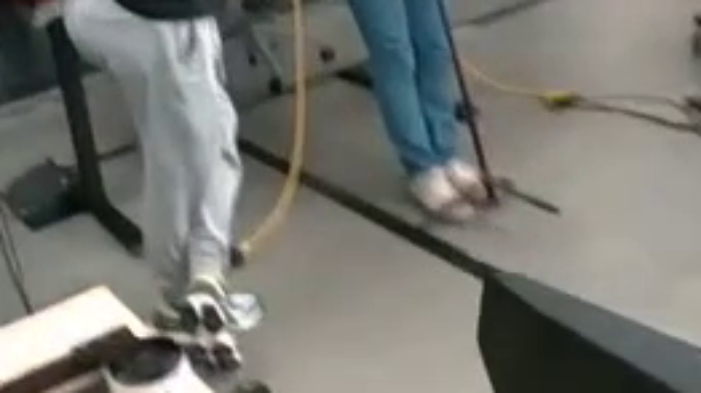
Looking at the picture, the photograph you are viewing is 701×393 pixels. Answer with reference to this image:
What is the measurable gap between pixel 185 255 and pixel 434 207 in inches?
34.26

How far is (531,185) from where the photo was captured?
2862 mm

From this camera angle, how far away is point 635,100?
3367 mm

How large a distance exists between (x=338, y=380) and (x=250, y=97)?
5.892 ft

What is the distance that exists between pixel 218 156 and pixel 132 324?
1.128 metres

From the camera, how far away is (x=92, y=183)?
2.768 m

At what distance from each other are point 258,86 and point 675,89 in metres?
1.576

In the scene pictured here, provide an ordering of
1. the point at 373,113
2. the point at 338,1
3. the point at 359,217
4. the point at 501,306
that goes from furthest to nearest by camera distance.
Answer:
the point at 338,1, the point at 373,113, the point at 359,217, the point at 501,306

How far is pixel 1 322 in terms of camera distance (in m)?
2.251

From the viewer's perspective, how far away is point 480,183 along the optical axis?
2.729 metres

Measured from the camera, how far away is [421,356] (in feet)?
7.061

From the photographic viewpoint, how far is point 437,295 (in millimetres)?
2366

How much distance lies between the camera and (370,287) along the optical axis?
7.907ft

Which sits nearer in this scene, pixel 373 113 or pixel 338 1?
pixel 373 113

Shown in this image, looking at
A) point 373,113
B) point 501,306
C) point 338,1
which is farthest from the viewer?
point 338,1

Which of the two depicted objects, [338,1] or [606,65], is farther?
[338,1]

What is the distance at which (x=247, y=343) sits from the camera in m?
2.214

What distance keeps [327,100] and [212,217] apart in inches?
62.45

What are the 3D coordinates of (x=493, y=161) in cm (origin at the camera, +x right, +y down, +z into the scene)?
(45.2, -11.9, 301.7)

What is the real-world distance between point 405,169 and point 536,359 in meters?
2.640

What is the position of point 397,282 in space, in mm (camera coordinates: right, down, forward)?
(112, 229, 2431)

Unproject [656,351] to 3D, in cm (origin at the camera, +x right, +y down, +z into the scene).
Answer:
(2.8, 1.5, 9.0)
